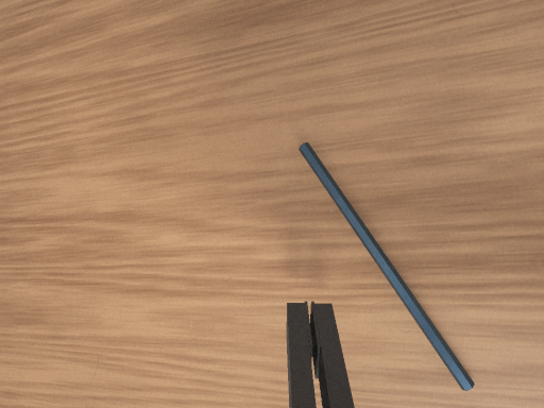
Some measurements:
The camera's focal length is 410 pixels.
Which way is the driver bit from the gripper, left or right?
Right

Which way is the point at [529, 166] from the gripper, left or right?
Right

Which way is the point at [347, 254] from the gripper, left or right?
Right

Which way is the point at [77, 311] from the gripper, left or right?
Left

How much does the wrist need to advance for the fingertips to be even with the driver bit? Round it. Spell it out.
One centimetre

